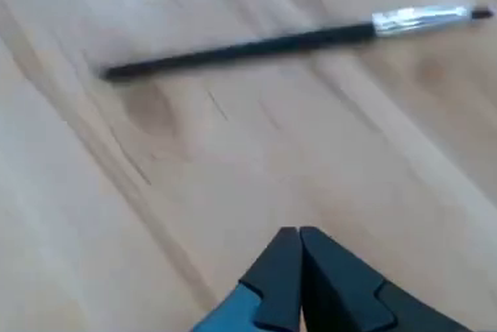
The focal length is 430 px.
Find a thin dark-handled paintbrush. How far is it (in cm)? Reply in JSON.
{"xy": [295, 40], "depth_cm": 15.4}
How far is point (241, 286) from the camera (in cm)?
7.1
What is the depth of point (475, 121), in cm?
13.7
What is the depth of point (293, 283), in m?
0.071
